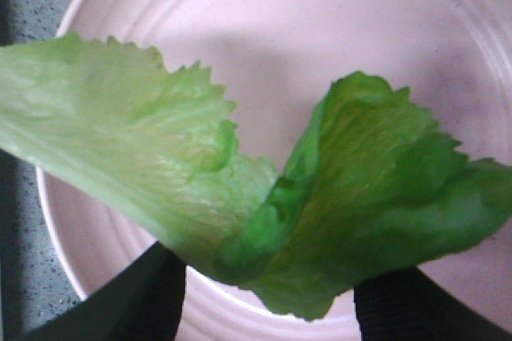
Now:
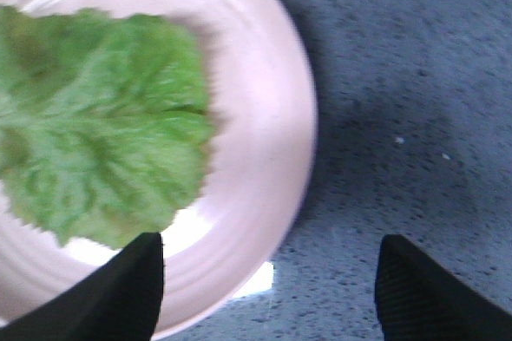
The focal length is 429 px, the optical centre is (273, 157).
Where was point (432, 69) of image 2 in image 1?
out of view
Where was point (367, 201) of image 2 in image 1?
out of view
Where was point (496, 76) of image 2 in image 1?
out of view
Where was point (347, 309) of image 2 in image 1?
out of view
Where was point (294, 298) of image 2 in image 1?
out of view
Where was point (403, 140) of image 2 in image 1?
out of view
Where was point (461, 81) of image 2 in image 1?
out of view
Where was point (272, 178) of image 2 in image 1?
[493, 269]
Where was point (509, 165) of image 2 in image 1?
out of view
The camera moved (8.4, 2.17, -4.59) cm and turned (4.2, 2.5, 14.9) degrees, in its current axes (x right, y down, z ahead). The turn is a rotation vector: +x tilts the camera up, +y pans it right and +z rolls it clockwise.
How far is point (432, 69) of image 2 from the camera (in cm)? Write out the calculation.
In image 1: out of view, so can't triangulate
Estimated depth ~ 21.9 cm
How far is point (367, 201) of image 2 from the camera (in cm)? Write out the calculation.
In image 1: out of view, so can't triangulate
Estimated depth ~ 21.8 cm
